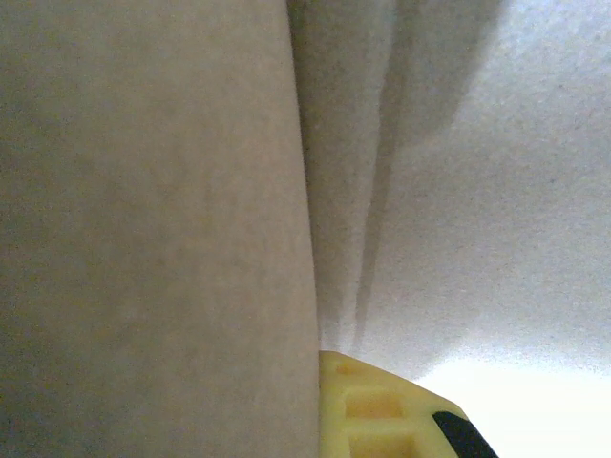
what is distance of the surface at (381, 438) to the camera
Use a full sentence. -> The depth of the surface at (381, 438) is 0.058 m.
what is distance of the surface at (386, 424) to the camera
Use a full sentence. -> The depth of the surface at (386, 424) is 0.060 m.
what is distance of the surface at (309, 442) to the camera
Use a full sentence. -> The depth of the surface at (309, 442) is 0.059 m.
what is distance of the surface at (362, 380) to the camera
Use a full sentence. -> The depth of the surface at (362, 380) is 0.074 m.
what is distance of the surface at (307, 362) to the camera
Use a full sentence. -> The depth of the surface at (307, 362) is 0.070 m.
